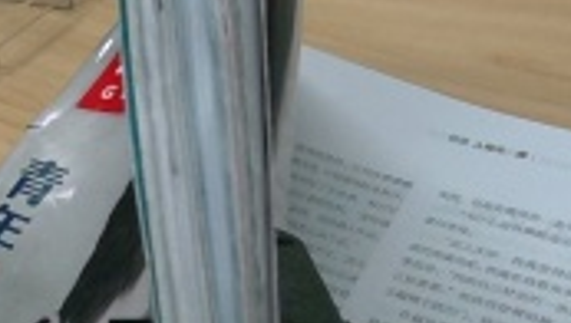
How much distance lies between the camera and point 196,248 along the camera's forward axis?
0.213 ft

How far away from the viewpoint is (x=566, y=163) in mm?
240

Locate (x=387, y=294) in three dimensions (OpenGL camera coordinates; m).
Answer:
(0.028, -0.038, -0.209)

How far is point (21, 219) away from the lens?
21.1 cm

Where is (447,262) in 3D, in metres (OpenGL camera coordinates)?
(0.045, -0.029, -0.215)

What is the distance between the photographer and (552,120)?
0.845 feet

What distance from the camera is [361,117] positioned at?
27.2 centimetres

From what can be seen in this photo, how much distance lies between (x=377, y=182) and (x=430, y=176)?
16 mm

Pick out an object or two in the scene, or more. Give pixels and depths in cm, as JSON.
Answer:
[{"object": "loose printed page", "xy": [516, 268], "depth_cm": 21.0}]

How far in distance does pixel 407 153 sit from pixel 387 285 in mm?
58

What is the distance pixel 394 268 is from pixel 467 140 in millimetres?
61

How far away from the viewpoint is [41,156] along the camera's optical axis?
224 mm

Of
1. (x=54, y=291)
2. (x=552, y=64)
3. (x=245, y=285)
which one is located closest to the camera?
(x=245, y=285)

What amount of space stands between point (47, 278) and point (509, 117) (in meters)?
0.162

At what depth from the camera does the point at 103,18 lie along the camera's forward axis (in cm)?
37.2

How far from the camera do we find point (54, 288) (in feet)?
0.647

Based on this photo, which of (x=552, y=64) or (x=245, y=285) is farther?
(x=552, y=64)
